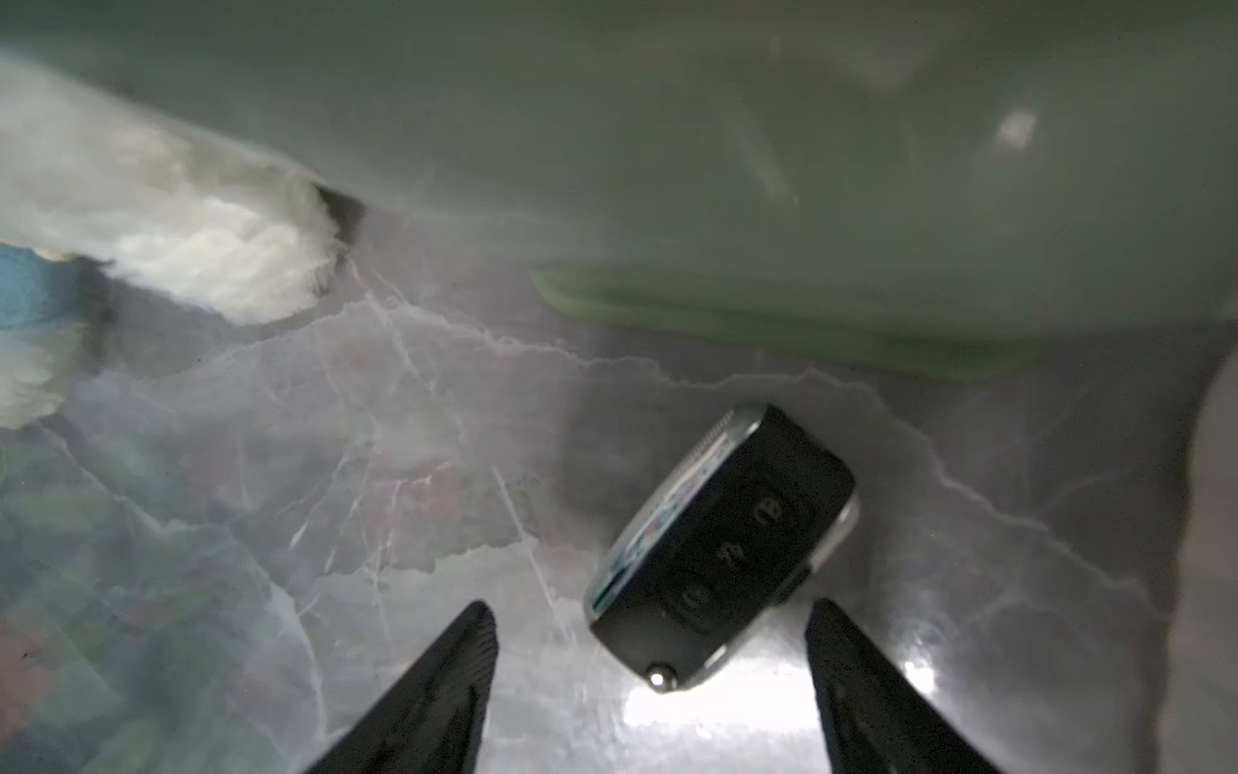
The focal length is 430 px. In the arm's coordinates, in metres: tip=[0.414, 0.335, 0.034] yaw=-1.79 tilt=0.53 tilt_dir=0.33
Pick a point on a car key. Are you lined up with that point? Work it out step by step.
Car key: at (723, 549)
Going straight down, the gripper lands at: (637, 625)
Error right in the picture ≈ 0.018 m
Error up in the picture ≈ 0.018 m
Picture right, in the arm's axes = (cos(yaw), sin(yaw)) = (cos(-1.79), sin(-1.79)) = (-0.217, -0.976)
Picture up, in the arm's axes = (-sin(yaw), cos(yaw)) = (0.976, -0.217)
Move = error right * picture right + error up * picture up = 0.018 * (-0.217, -0.976) + 0.018 * (0.976, -0.217) = (0.014, -0.021) m
Goal = tip + move = (0.414, 0.335) + (0.014, -0.021) = (0.428, 0.314) m
Distance to move = sqrt(0.014^2 + (-0.021)^2) = 0.025 m
Lined up (within 0.02 m)? 0.025 >= 0.02, so no
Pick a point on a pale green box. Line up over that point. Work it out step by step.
Pale green box: at (769, 322)
Going straight down, the gripper lands at: (637, 625)
Error right in the picture ≈ 0.027 m
Error up in the picture ≈ 0.062 m
Picture right, in the arm's axes = (cos(yaw), sin(yaw)) = (cos(-1.79), sin(-1.79)) = (-0.217, -0.976)
Picture up, in the arm's axes = (-sin(yaw), cos(yaw)) = (0.976, -0.217)
Move = error right * picture right + error up * picture up = 0.027 * (-0.217, -0.976) + 0.062 * (0.976, -0.217) = (0.055, -0.040) m
Goal = tip + move = (0.414, 0.335) + (0.055, -0.040) = (0.469, 0.295) m
Distance to move = sqrt(0.055^2 + (-0.040)^2) = 0.068 m
Lined up before the move (within 0.02 m)? 0.068 >= 0.02, so no
